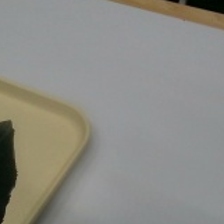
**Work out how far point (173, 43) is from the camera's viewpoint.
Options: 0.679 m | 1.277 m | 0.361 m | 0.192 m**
0.361 m

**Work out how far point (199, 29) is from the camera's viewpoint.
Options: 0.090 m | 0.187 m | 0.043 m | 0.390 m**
0.390 m

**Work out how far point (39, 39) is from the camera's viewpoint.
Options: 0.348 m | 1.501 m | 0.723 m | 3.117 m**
0.348 m

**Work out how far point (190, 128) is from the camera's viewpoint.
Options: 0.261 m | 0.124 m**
0.261 m

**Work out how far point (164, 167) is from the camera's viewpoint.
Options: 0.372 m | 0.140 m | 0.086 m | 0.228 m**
0.228 m

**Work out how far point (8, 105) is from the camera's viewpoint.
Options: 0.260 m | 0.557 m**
0.260 m

